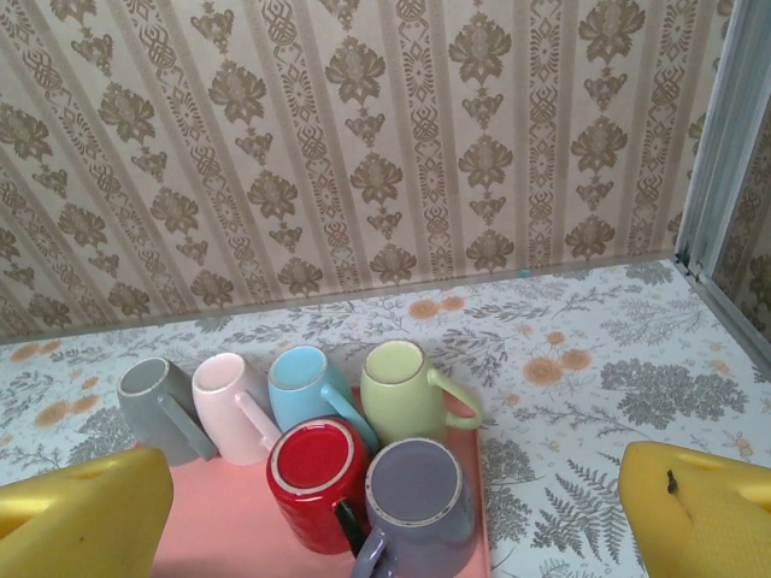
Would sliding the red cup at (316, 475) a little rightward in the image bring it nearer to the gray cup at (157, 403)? No.
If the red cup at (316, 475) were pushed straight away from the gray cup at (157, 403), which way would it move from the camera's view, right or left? Right.
